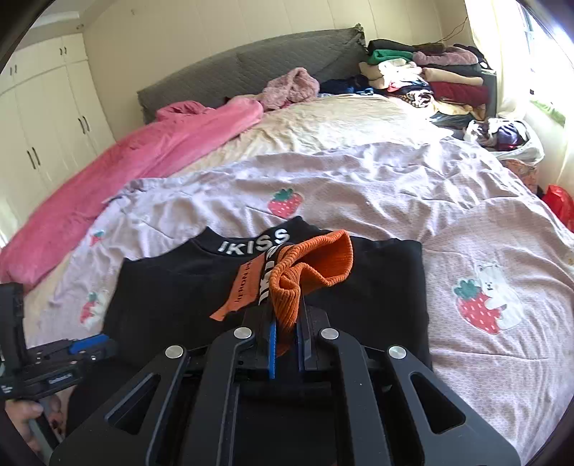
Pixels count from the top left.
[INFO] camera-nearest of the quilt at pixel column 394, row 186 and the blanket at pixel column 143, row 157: the quilt
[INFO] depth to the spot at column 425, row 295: 166 mm
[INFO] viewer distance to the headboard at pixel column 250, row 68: 1434 mm
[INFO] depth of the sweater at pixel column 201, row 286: 233 mm
